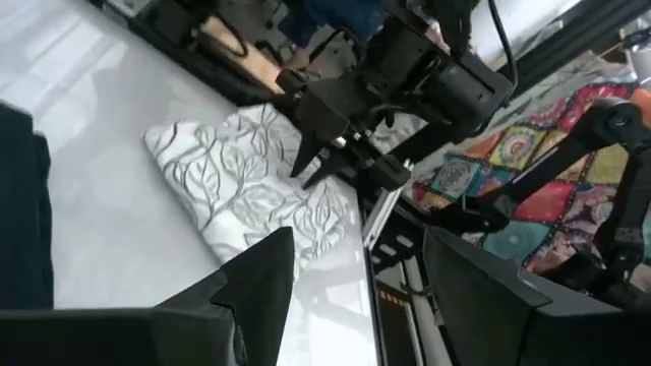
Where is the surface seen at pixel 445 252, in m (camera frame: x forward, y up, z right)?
(0.090, -0.018, 0.032)

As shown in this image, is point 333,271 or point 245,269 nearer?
point 245,269

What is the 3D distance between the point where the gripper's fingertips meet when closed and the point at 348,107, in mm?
187

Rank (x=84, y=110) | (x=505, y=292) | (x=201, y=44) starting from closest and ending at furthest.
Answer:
(x=505, y=292), (x=84, y=110), (x=201, y=44)

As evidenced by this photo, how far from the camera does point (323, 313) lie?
334 millimetres

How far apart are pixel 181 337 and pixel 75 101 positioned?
282 millimetres

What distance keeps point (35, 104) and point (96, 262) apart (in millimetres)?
121

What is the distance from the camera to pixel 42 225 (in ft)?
0.637

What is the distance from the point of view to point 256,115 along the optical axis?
378 mm

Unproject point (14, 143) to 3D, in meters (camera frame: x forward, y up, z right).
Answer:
(0.200, 0.026, -0.192)

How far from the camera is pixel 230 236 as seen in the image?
0.914ft

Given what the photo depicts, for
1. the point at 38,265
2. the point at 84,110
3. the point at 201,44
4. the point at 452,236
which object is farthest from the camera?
the point at 201,44

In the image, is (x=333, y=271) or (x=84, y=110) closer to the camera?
(x=84, y=110)

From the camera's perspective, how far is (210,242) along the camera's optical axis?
0.269 metres

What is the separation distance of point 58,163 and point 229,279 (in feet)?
0.726

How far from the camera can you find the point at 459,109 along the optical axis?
29.2 centimetres

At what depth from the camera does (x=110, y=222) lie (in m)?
0.225

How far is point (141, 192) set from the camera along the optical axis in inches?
9.94

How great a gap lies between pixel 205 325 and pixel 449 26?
0.307 m

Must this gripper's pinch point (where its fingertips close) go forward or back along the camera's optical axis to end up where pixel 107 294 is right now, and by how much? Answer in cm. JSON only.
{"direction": "forward", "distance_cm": 9.3}

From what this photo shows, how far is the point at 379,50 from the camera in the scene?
0.949 ft

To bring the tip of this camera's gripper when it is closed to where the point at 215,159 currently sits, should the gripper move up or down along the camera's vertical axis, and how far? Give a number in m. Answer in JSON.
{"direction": "up", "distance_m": 0.044}

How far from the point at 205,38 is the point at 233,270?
36.8 cm

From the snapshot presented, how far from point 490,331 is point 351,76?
0.257 meters

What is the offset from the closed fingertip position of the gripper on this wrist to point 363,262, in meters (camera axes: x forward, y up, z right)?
(0.320, -0.081, 0.036)

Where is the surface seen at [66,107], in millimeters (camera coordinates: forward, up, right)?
(241, 58, -193)
